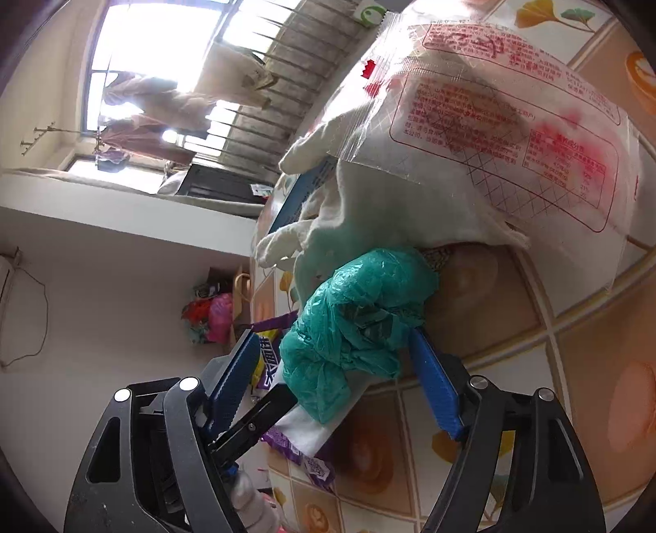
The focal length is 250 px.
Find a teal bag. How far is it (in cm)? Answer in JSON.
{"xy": [357, 320], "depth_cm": 14.1}
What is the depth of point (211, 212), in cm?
134.3
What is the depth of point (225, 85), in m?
1.49
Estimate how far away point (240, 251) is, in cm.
130.3
